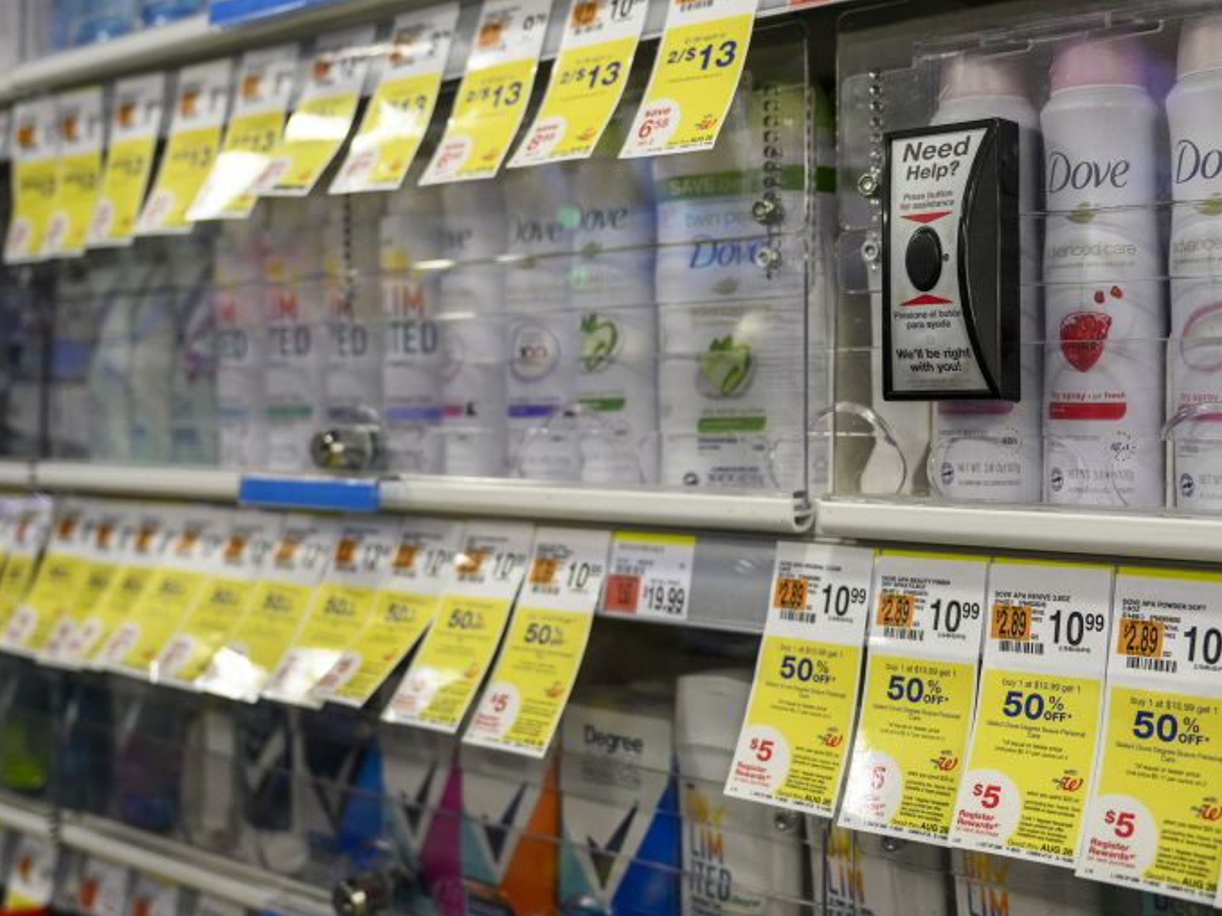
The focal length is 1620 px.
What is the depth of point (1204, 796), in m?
0.541
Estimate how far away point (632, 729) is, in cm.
73.6
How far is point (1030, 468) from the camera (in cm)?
61.0
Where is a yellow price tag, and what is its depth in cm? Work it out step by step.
Pixel: (1168, 733)
Edges: (1149, 888), (1188, 573)
Span in the image = sqrt((1188 - 1149)**2 + (888 - 573)**2) = 317 px
Physical span ~ 10.9 cm
Depth = focal length * physical span / span in the image = 1620 * 10.9 / 317 = 55.7 cm
